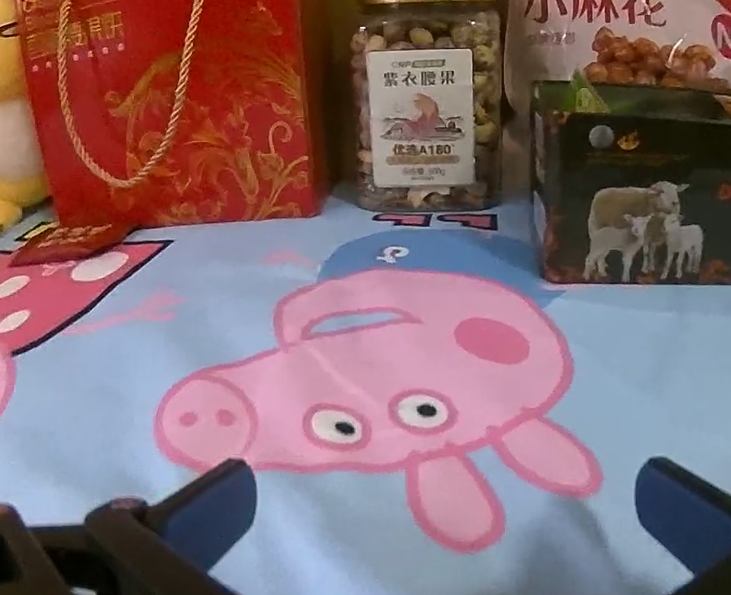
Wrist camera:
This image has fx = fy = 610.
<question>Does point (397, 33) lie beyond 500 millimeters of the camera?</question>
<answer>no</answer>
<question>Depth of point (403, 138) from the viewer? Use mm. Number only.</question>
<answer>361</answer>
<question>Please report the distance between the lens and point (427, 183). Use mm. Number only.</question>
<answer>372</answer>
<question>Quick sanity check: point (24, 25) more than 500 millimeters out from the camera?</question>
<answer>no</answer>
